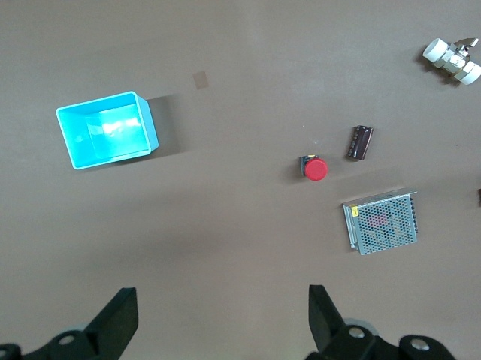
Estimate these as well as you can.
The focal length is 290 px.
### Say whether the red button is left of the gripper. Answer yes or no.
no

### how far away is the red button from the camera in this shot
49.4 cm

